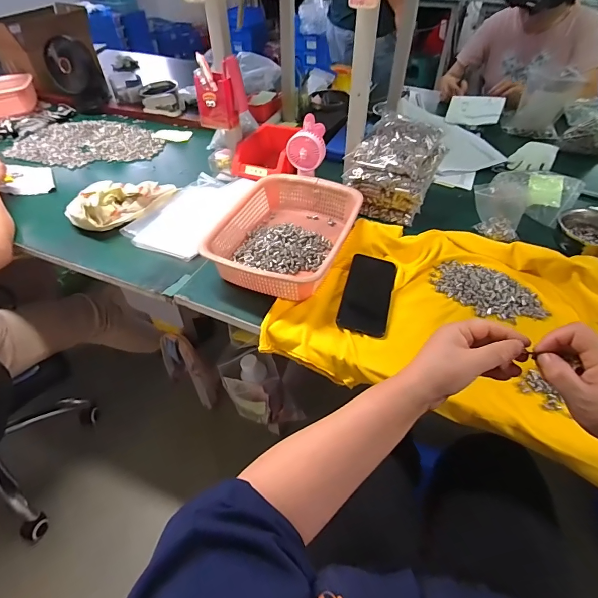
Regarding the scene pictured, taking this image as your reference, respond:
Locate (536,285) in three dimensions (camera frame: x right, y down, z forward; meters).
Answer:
(0.407, -0.024, 0.632)

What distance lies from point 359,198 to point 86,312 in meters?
0.835

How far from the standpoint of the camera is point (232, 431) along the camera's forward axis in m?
1.328

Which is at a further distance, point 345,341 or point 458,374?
point 345,341

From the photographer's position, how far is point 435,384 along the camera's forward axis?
0.344 meters

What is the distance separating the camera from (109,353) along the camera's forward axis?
1311 millimetres

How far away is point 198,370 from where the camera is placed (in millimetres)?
1029

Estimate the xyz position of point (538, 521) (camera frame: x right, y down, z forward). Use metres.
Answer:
(0.323, 0.300, 0.497)

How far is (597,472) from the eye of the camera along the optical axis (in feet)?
1.425

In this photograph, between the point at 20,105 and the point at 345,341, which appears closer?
the point at 345,341

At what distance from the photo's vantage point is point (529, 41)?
1.190 m

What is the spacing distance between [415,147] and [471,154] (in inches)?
15.83

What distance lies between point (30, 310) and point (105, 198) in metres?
0.430

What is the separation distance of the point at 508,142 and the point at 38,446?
1.677m

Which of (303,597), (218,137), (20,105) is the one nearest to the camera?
(303,597)

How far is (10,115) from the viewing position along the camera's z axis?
1103 millimetres

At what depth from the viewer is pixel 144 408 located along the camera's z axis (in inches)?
51.95

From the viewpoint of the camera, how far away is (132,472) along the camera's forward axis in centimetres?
124.4

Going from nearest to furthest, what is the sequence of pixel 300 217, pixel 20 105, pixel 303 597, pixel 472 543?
pixel 303 597, pixel 472 543, pixel 300 217, pixel 20 105

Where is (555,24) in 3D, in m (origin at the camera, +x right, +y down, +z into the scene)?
(0.774, -0.828, 1.115)

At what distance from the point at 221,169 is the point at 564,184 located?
784 mm

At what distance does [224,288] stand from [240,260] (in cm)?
6.4

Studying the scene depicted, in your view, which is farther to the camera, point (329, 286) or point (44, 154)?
point (44, 154)
